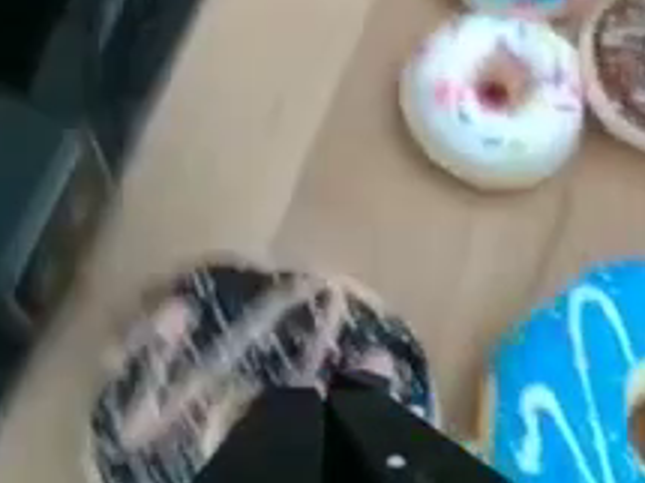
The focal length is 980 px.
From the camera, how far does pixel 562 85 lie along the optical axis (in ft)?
0.832

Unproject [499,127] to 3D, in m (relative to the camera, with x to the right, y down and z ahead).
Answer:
(0.043, -0.028, 0.248)

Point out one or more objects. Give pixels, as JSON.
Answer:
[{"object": "dark chocolate-iced sprinkled ring donut", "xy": [235, 364]}]

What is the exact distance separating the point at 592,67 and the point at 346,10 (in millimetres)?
67

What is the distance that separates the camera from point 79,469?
225 millimetres

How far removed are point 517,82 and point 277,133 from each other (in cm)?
6.3

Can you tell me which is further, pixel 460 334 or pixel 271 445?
pixel 460 334

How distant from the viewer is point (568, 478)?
217 mm

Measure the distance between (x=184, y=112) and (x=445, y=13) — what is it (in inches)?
3.09

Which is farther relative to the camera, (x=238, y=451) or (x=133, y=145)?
(x=133, y=145)

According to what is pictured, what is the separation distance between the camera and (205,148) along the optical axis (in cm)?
25.1

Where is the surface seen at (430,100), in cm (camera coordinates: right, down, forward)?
(2.6, -3.6, 25.0)

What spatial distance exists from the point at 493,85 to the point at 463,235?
3.9cm

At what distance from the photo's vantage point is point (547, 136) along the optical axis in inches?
9.88

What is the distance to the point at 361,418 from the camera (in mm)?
93

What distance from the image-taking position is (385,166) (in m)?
0.258

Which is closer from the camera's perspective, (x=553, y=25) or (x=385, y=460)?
(x=385, y=460)

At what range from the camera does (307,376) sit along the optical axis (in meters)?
0.212
